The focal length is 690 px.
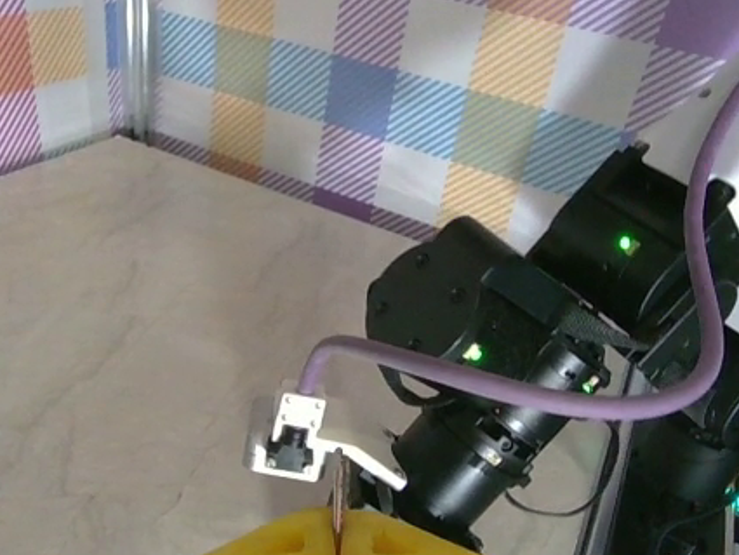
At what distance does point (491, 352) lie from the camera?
0.888 ft

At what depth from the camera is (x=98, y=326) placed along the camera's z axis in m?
0.567

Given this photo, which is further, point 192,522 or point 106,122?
point 106,122

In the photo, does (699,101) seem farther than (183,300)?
No

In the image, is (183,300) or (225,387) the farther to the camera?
(183,300)

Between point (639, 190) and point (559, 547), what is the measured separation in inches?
10.11

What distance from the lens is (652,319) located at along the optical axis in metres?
0.293

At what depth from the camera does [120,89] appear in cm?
96.7

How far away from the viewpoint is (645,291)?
29.0cm

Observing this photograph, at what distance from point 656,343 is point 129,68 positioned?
0.862m

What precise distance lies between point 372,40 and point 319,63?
3.15 inches

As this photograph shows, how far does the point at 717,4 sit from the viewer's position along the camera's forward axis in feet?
2.161

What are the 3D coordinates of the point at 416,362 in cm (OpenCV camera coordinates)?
(1.7, 3.1, 25.2)

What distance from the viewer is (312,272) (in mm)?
703

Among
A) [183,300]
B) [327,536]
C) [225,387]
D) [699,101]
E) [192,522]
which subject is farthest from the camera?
[183,300]

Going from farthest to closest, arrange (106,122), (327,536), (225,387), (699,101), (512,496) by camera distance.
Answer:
(106,122), (225,387), (512,496), (699,101), (327,536)

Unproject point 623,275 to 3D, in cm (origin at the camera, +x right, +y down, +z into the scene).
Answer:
(11.0, -0.1, 30.1)

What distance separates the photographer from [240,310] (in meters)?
0.622

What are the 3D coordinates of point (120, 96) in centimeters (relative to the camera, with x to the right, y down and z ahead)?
(-36.0, -26.1, 97.1)

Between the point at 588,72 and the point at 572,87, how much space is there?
0.022m

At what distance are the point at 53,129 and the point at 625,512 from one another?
0.797m

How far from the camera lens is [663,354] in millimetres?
296

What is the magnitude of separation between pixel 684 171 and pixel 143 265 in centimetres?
50.5
